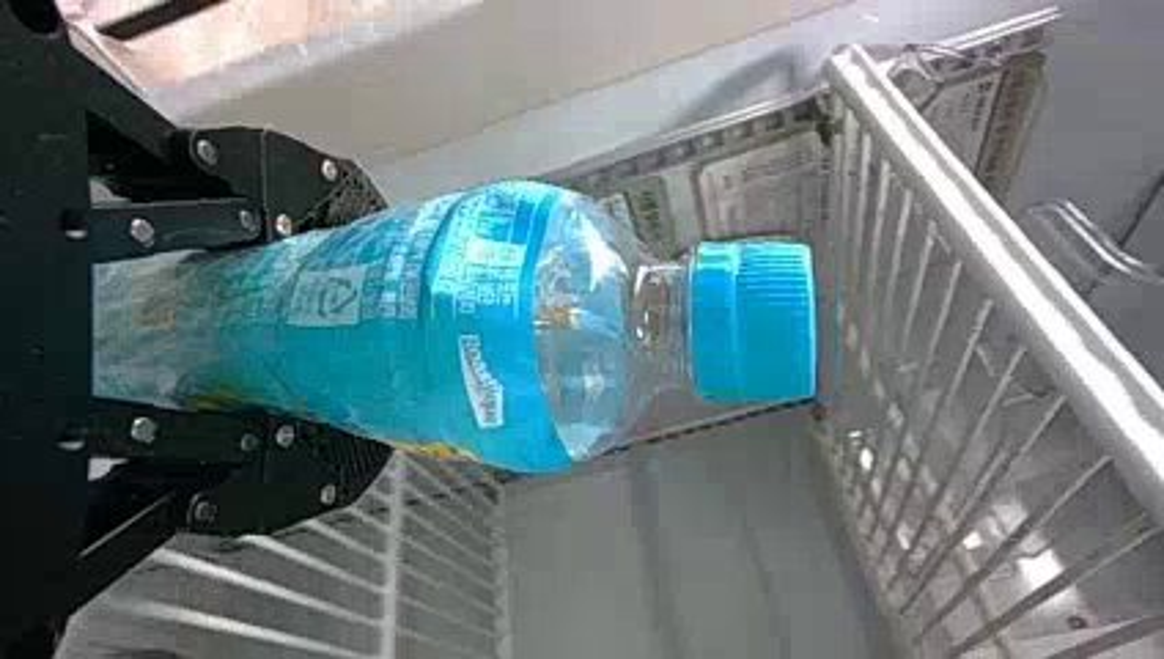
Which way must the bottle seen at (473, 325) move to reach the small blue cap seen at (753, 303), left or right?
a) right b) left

a)

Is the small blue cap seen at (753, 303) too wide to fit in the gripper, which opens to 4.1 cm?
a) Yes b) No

b)

